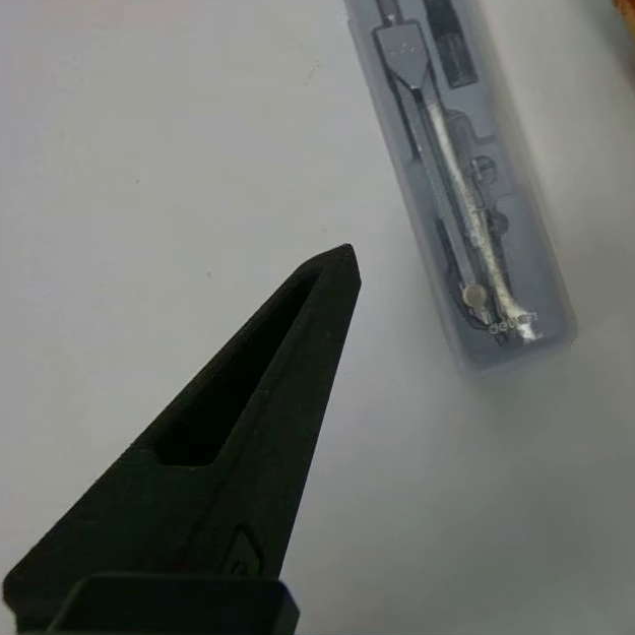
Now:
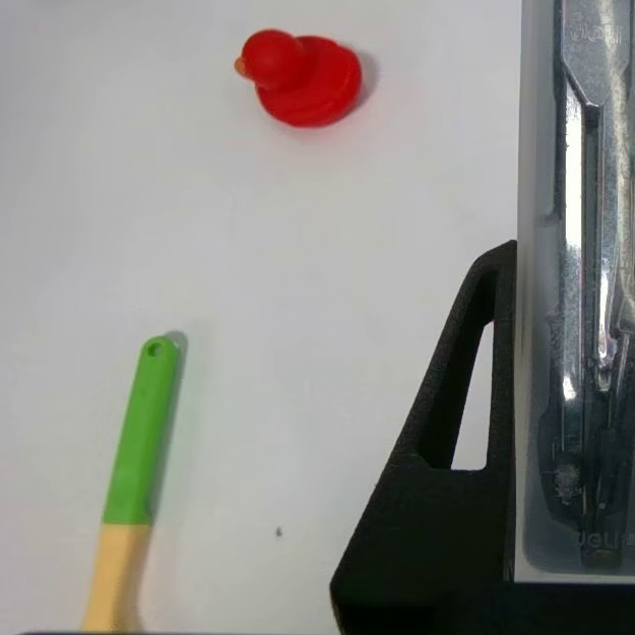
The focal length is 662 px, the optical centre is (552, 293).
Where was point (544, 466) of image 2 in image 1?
moved
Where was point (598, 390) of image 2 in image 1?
moved
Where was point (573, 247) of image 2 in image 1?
moved
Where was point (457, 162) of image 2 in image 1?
out of view
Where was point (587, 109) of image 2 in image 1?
moved
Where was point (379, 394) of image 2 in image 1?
[161, 324]
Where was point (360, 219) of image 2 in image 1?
[150, 55]
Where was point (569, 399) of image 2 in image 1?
moved
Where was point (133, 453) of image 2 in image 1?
out of view
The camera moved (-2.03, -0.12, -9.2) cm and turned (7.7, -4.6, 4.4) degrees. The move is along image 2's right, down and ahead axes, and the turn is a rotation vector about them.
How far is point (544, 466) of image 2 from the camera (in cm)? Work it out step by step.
Match in image 1: it moved, so can't triangulate
Depth ≈ 10.8 cm
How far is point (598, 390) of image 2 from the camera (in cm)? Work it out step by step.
Match in image 1: it moved, so can't triangulate
Depth ≈ 10.7 cm
